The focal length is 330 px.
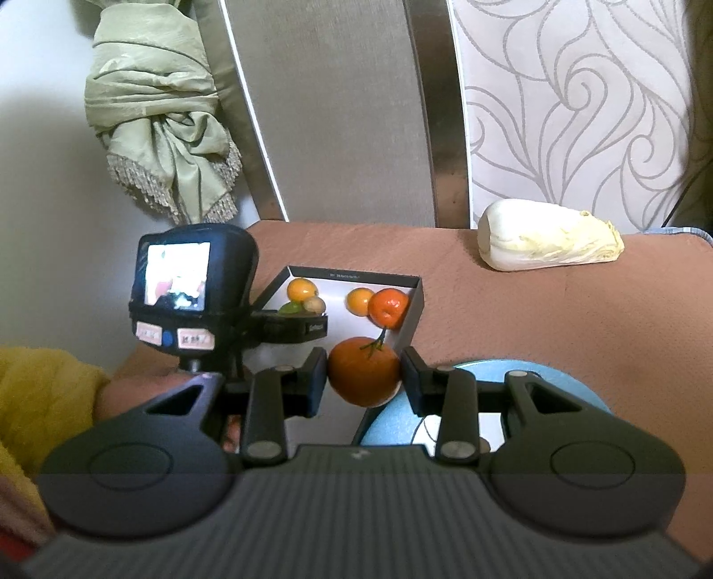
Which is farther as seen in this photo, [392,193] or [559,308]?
[392,193]

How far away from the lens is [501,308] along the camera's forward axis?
33.3cm

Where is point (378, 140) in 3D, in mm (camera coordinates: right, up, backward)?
(26, 200, -469)

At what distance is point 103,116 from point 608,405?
2.375 ft

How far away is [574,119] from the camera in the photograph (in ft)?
1.287

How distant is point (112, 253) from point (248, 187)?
0.295 m

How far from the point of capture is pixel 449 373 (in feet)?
0.308

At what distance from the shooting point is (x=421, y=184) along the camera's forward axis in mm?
494

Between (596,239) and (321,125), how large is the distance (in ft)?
1.388

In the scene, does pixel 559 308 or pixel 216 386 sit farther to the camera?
pixel 559 308

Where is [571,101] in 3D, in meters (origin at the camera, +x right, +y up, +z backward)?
(0.319, 0.262, -0.377)

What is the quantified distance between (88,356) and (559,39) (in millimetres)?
934

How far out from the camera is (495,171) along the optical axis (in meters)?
0.494

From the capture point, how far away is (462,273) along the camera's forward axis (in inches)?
15.39

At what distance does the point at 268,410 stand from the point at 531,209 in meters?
0.357

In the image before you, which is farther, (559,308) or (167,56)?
(167,56)

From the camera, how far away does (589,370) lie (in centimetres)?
24.5

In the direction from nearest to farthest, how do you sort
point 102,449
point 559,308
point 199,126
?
1. point 102,449
2. point 559,308
3. point 199,126

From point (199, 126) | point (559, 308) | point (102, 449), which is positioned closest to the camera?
point (102, 449)

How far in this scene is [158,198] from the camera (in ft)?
1.414

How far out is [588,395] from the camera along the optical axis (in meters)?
0.198

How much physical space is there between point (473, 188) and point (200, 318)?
1.581ft

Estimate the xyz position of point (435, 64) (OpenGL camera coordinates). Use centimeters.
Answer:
(9.8, 27.5, -36.4)
